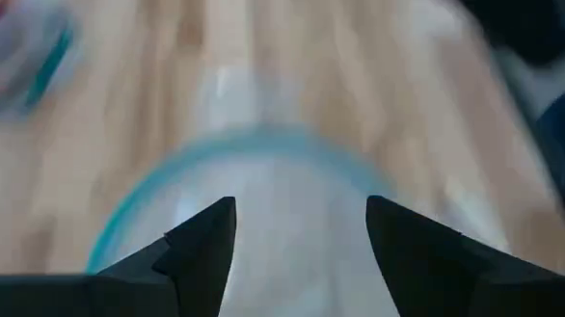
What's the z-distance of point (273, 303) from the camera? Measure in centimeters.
21.1 cm
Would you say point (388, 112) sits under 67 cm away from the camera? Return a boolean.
true
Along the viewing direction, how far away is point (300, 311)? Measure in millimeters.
210 mm
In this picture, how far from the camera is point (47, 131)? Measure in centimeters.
25.4 cm
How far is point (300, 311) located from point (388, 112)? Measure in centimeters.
17.9 cm
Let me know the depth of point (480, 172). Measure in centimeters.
25.9 cm
